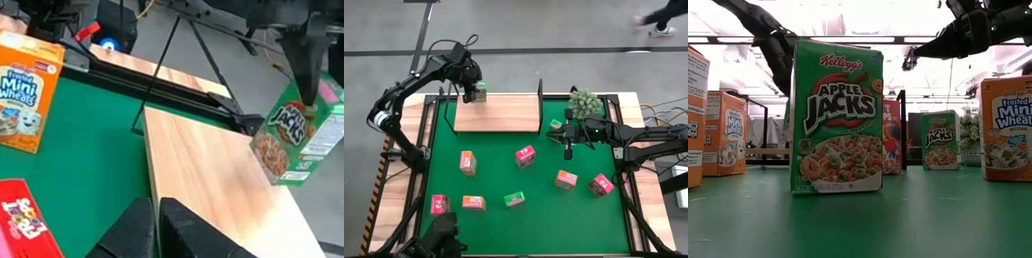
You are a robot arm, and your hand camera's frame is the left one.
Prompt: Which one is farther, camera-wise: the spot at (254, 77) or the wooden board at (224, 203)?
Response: spot at (254, 77)

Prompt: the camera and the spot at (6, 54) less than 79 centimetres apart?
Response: Yes.

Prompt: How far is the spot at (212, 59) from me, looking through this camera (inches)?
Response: 134.9

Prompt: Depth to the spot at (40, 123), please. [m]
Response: 0.419

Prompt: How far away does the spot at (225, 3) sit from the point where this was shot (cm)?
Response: 456.7

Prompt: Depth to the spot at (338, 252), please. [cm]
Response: 190.0

